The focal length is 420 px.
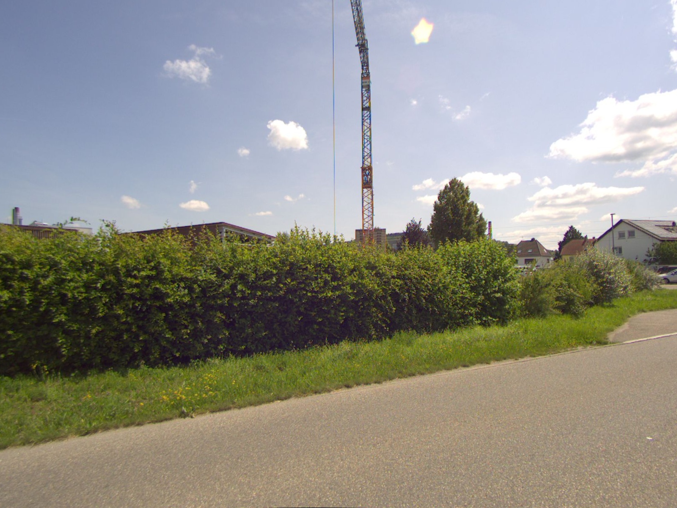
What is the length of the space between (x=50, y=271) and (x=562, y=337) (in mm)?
10459

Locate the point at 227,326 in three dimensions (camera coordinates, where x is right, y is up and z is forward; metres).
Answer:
(-2.25, -1.42, 8.35)

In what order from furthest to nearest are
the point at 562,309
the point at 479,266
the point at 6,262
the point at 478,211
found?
1. the point at 478,211
2. the point at 562,309
3. the point at 479,266
4. the point at 6,262

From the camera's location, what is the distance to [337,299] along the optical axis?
9.32 m

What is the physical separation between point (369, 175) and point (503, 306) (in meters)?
41.0

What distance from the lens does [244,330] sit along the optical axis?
8.01m

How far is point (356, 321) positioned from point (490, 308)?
514 cm

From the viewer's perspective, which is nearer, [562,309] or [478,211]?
[562,309]

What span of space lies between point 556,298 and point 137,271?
47.8 feet

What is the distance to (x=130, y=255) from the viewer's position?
7.12 m

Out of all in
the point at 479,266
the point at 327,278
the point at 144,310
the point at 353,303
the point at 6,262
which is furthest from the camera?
the point at 479,266

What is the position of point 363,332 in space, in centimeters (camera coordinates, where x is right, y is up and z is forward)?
(56, -170, 943)

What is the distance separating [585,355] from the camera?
7.80 m

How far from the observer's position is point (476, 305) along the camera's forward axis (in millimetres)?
12153

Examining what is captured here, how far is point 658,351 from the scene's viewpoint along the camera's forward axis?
8326 millimetres

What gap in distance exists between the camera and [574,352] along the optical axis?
322 inches

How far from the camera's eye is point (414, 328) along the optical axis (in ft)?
34.2

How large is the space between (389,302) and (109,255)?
620 centimetres

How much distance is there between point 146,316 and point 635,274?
33989 mm

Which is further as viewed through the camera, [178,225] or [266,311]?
[178,225]

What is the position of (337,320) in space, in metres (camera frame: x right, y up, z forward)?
(-0.04, -1.42, 9.31)

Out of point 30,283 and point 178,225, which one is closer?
point 30,283

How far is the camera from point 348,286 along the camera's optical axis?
30.8 ft
